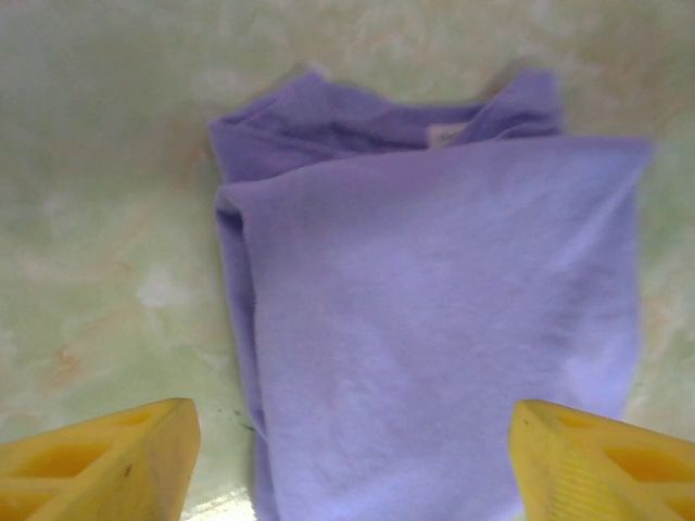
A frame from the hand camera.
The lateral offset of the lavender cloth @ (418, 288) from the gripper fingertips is 3cm to the right.
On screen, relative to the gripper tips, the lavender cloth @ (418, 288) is higher.
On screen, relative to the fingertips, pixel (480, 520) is lower.
